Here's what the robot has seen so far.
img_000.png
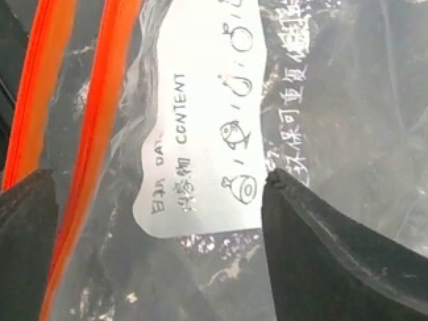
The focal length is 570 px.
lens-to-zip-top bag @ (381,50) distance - 13.8 inches
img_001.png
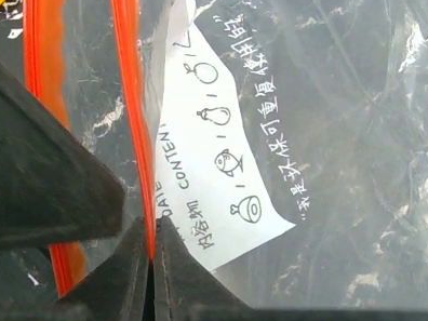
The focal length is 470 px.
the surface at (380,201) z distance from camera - 12.4 inches
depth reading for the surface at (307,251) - 12.5 inches
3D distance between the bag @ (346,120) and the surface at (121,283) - 10.2 inches
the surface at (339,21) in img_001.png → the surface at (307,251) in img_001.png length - 6.1 inches
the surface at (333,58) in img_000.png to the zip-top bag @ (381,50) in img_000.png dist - 1.1 inches
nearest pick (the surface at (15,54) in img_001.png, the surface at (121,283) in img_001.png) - the surface at (121,283) in img_001.png
